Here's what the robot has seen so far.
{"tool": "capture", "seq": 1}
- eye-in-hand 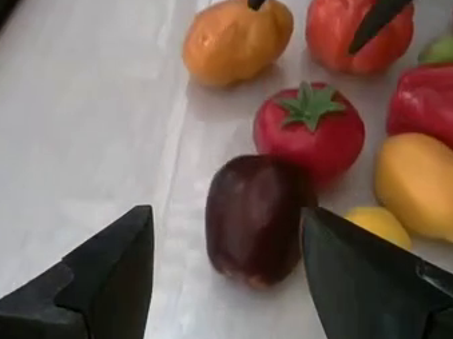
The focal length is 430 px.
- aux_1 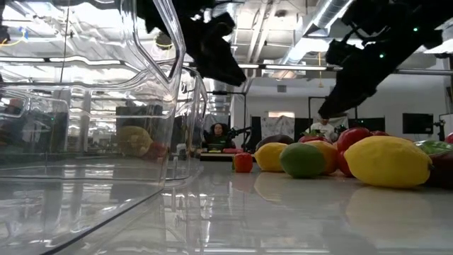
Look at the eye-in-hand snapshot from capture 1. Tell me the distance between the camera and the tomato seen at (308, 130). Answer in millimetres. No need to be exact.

261mm

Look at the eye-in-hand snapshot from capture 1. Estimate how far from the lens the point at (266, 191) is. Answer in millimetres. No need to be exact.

234mm

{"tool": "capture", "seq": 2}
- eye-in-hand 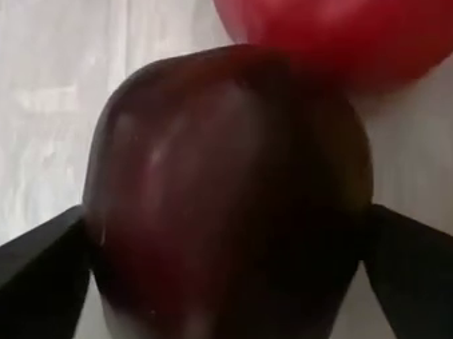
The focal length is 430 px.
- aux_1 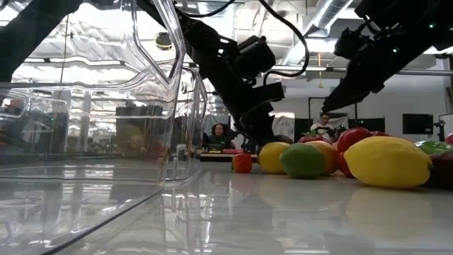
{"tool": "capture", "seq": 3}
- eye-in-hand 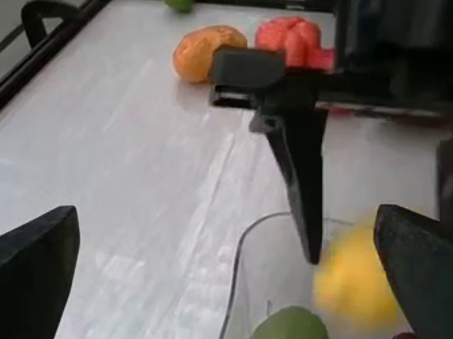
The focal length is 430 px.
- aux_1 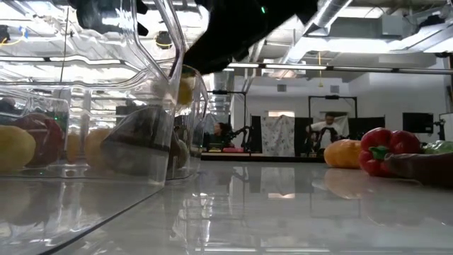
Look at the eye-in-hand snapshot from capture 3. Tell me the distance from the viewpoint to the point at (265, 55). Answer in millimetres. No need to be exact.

178mm

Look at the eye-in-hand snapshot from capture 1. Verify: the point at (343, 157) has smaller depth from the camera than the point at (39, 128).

Yes

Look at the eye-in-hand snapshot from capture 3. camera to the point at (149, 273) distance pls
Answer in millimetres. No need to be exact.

359mm

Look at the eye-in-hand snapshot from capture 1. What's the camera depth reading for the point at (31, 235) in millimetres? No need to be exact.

282mm

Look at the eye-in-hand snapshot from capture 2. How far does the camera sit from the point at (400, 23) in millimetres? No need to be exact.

93mm

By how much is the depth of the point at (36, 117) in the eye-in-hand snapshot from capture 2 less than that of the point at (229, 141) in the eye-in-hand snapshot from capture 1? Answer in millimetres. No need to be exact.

189mm

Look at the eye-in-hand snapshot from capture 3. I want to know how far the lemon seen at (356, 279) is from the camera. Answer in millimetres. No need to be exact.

203mm

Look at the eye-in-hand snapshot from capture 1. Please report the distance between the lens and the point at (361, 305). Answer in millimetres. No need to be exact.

80mm

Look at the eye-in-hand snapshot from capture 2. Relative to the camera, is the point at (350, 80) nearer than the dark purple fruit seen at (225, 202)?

No

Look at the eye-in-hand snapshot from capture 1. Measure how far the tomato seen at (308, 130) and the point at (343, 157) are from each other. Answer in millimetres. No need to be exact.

28mm

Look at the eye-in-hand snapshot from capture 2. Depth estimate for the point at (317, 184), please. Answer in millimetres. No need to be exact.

85mm

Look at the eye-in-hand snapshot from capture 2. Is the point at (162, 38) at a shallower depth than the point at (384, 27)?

No

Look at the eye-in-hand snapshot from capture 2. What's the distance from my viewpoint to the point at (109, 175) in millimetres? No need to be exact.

84mm

